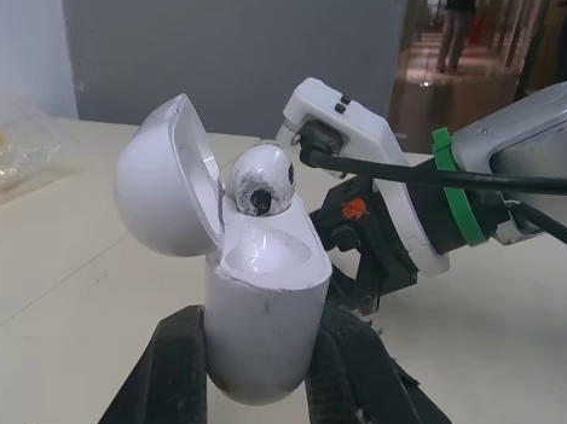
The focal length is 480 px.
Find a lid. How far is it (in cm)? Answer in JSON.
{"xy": [168, 186], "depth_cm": 7.0}
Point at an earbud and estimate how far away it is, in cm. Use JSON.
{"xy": [265, 184], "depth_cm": 8.0}
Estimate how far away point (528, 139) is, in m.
0.193
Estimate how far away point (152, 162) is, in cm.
6.9
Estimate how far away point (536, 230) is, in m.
0.210
